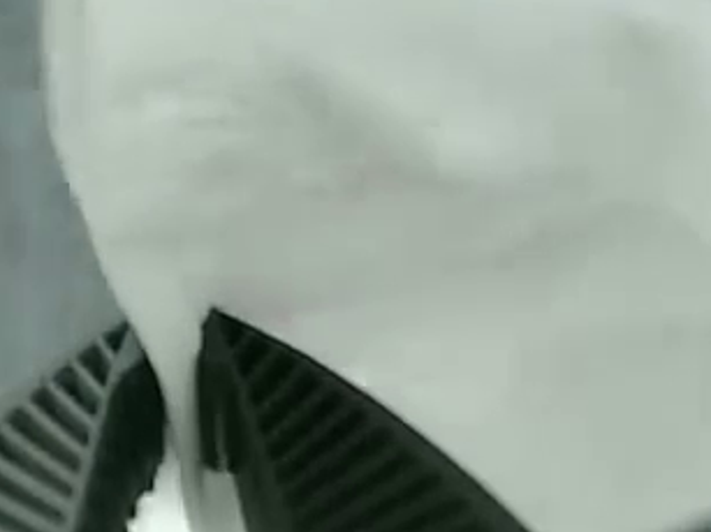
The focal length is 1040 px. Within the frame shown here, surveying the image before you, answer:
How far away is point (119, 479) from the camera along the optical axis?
10.8cm

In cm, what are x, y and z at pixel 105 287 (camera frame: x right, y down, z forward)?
(-4.8, 0.4, 20.0)

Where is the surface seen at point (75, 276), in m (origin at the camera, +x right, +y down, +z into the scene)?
(-0.054, 0.002, 0.200)

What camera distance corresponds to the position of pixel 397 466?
0.339 feet

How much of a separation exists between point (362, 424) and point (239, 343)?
0.96 inches

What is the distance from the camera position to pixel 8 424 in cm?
10.3

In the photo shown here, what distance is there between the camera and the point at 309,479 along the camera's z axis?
103 millimetres

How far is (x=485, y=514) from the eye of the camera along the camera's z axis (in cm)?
9.6

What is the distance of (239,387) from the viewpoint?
0.119m

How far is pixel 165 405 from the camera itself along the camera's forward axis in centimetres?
13.0

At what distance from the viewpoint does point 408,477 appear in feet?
0.334
